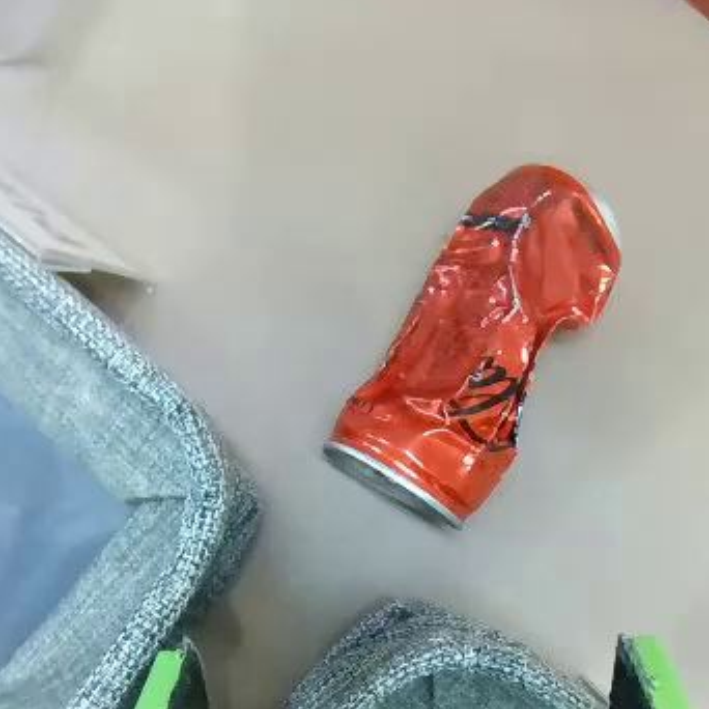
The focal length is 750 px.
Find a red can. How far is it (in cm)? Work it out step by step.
Position in the image: (525, 270)
Endpoints: (416, 298), (531, 369)
Apparent size = √((531 − 416)² + (369 − 298)²) = 135 px
Physical size ≈ 4.6 cm
Depth = focal length × physical size ÷ apparent size = 750 × 4.6 ÷ 135 = 25.6 cm
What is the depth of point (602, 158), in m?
0.294
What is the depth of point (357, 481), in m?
0.262
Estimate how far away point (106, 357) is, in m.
0.160
